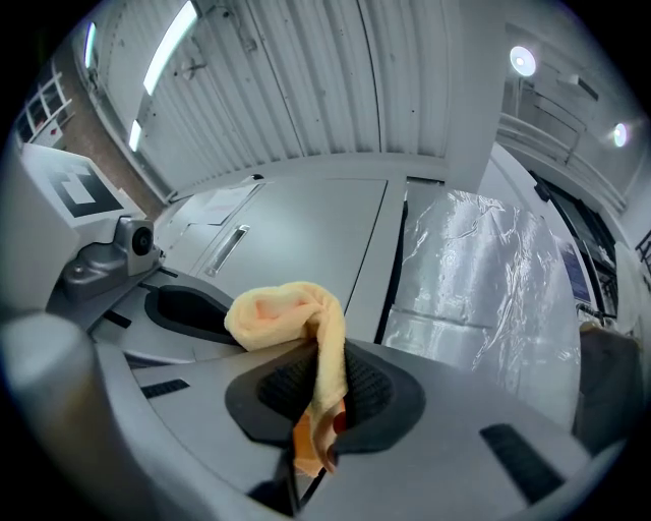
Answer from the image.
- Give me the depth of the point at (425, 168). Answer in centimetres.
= 86.3
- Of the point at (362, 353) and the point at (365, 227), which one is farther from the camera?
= point at (365, 227)
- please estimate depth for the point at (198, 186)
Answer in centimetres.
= 231.5
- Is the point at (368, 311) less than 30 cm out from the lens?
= yes
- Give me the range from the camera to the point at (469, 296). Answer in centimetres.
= 17.7
